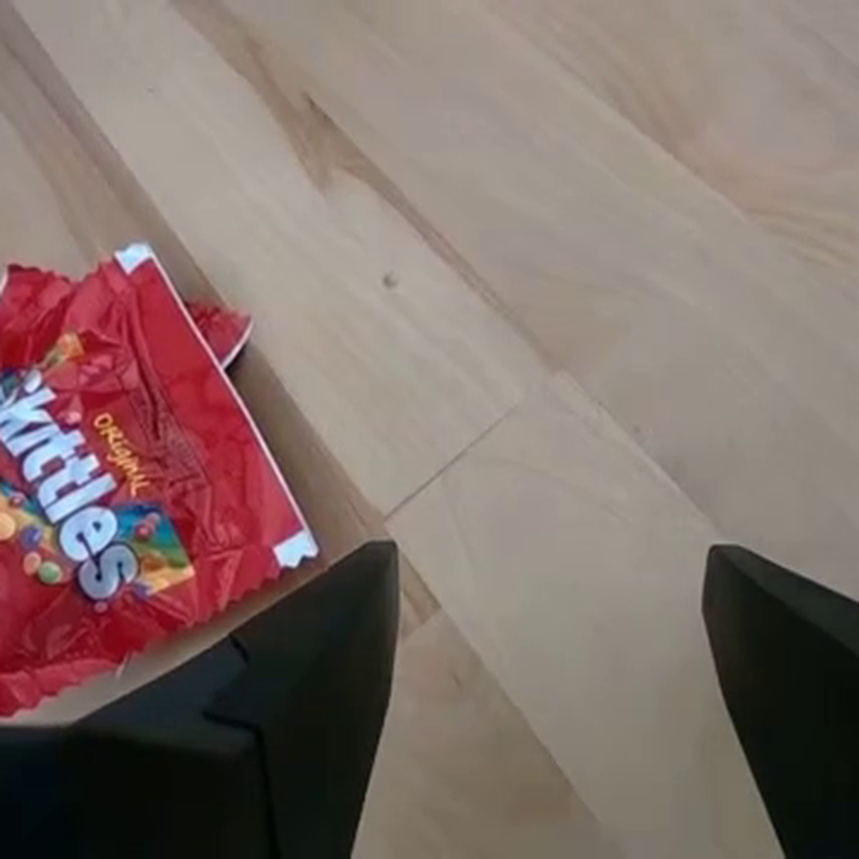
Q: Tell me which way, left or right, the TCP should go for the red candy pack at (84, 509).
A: Pretty sure it's left.
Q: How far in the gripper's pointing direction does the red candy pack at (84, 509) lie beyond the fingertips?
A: Close to 3.6 centimetres.
